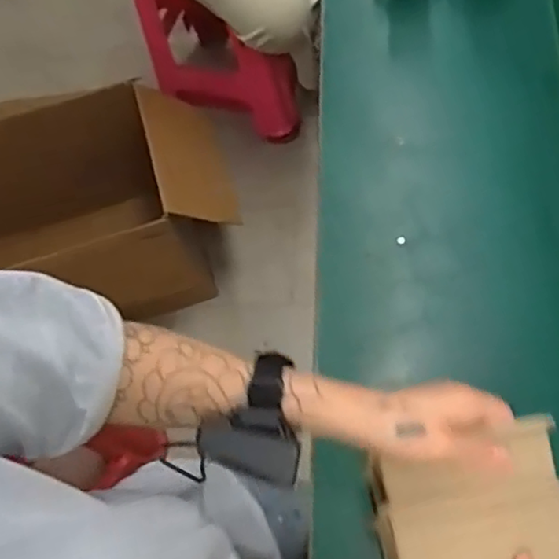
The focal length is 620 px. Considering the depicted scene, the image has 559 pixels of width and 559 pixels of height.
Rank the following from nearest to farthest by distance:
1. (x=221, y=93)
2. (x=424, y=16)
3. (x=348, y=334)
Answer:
(x=348, y=334), (x=424, y=16), (x=221, y=93)

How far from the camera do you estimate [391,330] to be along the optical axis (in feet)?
2.56

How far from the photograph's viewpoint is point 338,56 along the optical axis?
0.99m

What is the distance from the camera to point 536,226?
85.5cm

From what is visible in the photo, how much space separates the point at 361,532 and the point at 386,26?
754 millimetres

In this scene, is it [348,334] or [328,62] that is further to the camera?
[328,62]

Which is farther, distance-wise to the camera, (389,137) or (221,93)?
(221,93)

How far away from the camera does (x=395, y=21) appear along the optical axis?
0.98 m

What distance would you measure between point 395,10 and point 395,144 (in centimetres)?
27.2

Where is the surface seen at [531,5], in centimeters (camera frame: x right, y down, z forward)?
(37.7, -40.4, 90.7)

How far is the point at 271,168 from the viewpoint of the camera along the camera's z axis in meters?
1.70

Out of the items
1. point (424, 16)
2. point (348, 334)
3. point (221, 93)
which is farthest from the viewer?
point (221, 93)

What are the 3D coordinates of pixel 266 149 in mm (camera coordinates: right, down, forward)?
(-21, -350, 1747)

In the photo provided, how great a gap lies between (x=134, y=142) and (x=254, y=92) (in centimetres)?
40.0

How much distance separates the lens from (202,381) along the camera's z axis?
43.9cm

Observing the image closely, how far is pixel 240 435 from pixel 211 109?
4.752ft

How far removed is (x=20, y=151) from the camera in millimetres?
1458

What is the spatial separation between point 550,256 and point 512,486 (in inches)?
19.78

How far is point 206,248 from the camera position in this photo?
1564mm

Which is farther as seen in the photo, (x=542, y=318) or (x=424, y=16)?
(x=424, y=16)

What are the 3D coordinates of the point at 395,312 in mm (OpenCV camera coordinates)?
(151, 43, 780)

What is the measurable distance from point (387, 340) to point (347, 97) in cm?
41.0

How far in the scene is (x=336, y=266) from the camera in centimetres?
82.2
